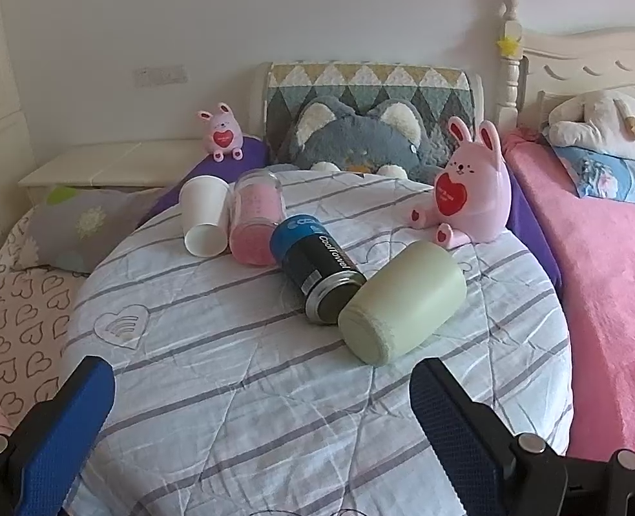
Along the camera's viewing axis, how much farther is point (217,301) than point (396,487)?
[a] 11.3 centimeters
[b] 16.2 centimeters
[b]
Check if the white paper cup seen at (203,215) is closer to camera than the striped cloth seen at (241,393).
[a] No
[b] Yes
[a]
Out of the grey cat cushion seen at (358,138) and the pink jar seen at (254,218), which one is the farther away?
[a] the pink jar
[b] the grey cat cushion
[b]
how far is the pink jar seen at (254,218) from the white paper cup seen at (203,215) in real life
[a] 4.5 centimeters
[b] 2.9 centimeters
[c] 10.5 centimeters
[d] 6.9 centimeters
[d]
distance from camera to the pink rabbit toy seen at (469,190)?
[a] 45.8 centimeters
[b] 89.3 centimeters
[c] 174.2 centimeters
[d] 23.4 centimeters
[a]
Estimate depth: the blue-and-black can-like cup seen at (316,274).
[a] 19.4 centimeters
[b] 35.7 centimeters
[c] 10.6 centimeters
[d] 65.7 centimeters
[b]
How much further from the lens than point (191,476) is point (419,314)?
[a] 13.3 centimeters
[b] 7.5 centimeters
[b]
